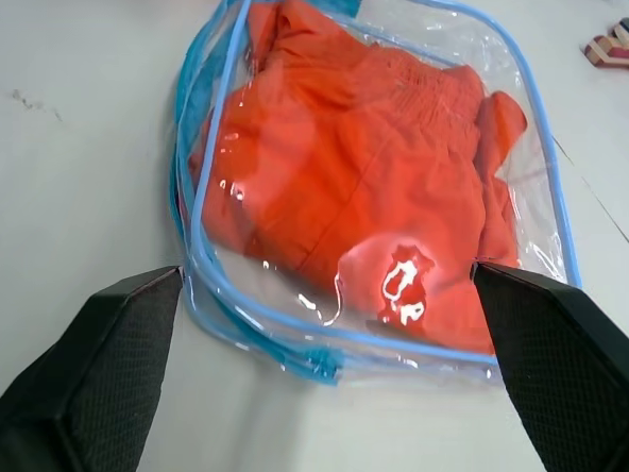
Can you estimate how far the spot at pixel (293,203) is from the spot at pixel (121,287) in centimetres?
9.9
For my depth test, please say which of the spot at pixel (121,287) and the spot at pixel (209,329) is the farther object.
spot at pixel (209,329)
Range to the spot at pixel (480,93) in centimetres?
26.4
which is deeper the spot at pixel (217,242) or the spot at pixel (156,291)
spot at pixel (217,242)
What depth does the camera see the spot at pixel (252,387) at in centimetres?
15.5
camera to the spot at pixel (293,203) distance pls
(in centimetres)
17.3
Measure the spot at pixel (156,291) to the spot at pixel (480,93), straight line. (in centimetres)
24.8
